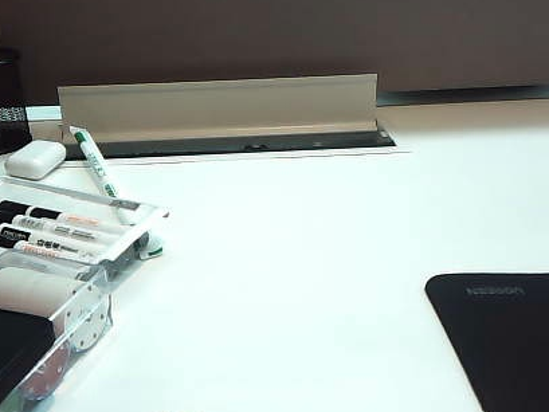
Prompt: Relative to the camera, is pixel (38, 216) farther off than pixel (165, 181)? Write 1 for yes and 0 for no.
Response: 0

Prompt: Give me the depth of pixel (352, 47).
Response: 71.0 centimeters

Prompt: Camera distance of pixel (220, 152)?
Response: 62.6 centimeters

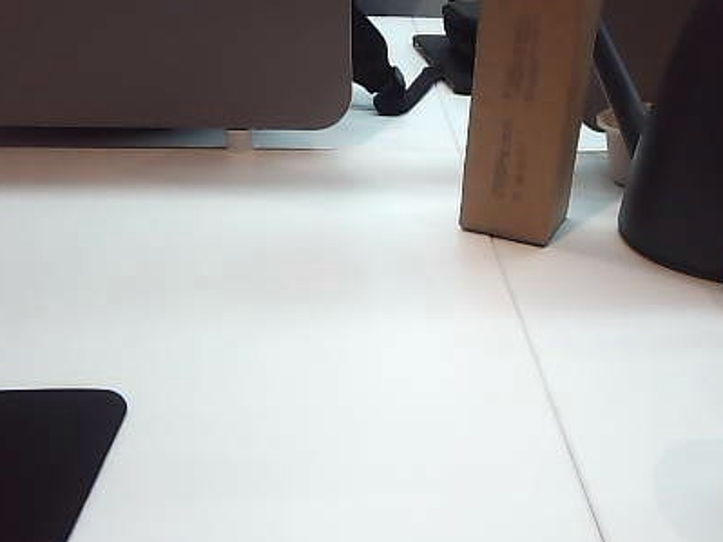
Prompt: Relative to the camera, is pixel (260, 481) farther off than the cardboard box at (533, 62)? Write 1 for yes and 0 for no.
Response: 0

Prompt: Give me the depth of pixel (163, 352).
Response: 44.9 centimeters

Prompt: Camera distance of pixel (312, 260)?
Response: 55.8 centimeters

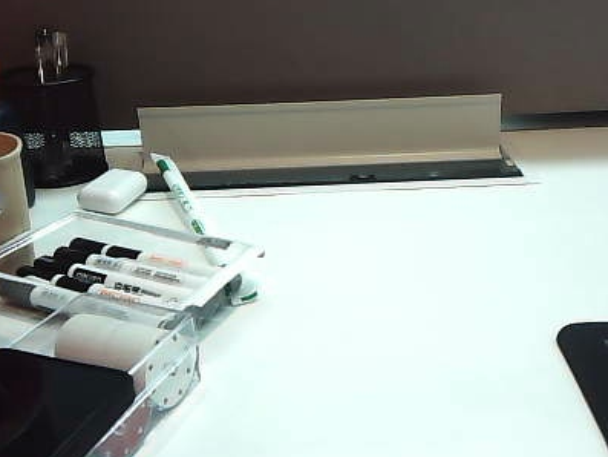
Prompt: Relative to the camera, is pixel (375, 445) farther off than pixel (441, 266)? Write 1 for yes and 0 for no.
Response: 0

Prompt: Give me the depth of pixel (25, 282).
Response: 42.1 centimeters

Prompt: Camera distance of pixel (523, 232)?
Response: 52.1 centimeters

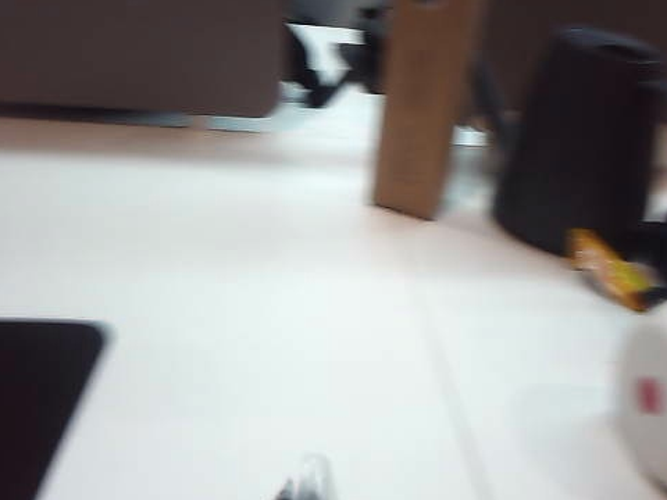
Prompt: Relative to the camera, is pixel (116, 170) farther off than pixel (355, 239)? Write 1 for yes and 0 for no.
Response: 1

Prompt: Give me the depth of the tall cardboard box at (425, 67).
Response: 53.1 centimeters

Prompt: Camera distance of pixel (234, 10)?
Response: 66.9 centimeters

